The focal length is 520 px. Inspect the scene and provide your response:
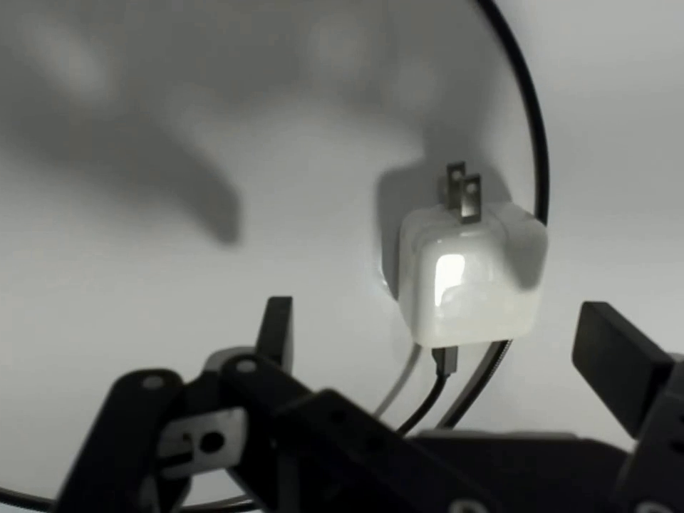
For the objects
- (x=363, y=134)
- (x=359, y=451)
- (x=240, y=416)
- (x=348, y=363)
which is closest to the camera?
(x=359, y=451)

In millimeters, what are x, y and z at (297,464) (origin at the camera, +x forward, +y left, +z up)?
(95, 8, -38)

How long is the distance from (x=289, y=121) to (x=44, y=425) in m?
0.157

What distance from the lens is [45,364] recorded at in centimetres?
19.8

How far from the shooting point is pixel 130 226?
0.179 m

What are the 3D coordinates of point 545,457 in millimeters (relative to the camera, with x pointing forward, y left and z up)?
(91, -35, -35)

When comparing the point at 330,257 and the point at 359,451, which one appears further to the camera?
the point at 330,257

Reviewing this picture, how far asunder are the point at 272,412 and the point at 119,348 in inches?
4.96

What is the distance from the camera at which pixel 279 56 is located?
16.2 centimetres

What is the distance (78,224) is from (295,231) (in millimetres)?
73

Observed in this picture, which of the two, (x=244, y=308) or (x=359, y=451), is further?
(x=244, y=308)

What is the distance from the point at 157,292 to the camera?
0.630 feet

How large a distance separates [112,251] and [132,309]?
24 millimetres

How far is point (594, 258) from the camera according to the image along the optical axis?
21.6cm

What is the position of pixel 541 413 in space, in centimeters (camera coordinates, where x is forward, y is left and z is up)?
(25.4, -9.7, -7.7)

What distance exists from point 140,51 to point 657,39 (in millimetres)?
169

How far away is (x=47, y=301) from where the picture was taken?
0.611ft

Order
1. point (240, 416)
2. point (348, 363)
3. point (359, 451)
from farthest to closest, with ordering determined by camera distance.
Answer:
point (348, 363)
point (240, 416)
point (359, 451)

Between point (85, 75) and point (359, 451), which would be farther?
point (85, 75)

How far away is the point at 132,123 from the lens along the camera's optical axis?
0.538 feet

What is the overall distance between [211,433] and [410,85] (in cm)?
12.3

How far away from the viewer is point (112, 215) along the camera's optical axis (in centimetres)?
17.6

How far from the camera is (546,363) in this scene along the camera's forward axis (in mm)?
239
